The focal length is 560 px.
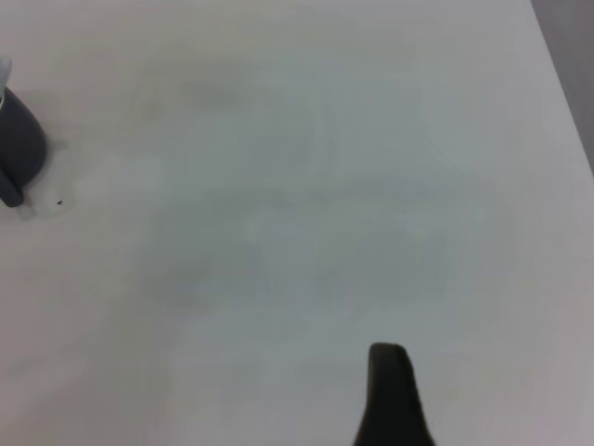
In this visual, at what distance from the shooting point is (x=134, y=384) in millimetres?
461

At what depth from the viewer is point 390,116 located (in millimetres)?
595

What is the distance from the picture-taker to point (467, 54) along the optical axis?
0.636m

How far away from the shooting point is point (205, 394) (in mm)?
456

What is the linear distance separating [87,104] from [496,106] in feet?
1.421

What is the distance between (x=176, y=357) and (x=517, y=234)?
0.324 meters

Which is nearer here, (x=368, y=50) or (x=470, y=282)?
(x=470, y=282)

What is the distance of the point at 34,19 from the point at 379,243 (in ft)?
1.609

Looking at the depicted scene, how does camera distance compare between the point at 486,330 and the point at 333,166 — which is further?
the point at 333,166

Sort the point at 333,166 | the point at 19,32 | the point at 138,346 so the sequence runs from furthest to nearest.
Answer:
the point at 19,32 > the point at 333,166 > the point at 138,346

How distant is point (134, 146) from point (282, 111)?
0.519 ft

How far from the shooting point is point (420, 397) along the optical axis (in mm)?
453

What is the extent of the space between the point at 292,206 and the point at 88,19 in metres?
0.354

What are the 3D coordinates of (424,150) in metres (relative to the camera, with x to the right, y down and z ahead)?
(0.134, -0.079, 0.572)

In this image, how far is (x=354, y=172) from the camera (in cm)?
56.1

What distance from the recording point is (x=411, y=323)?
1.584 ft

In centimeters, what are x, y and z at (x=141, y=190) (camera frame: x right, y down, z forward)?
(-14.7, -3.6, 55.4)

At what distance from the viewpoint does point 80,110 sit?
0.605m

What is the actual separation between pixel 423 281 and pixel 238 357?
175 millimetres

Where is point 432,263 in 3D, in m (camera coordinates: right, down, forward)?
(0.127, 0.032, 0.510)

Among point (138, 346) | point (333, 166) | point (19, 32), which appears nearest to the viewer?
point (138, 346)

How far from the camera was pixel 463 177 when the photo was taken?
1.822 ft

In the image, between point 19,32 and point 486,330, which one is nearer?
point 486,330
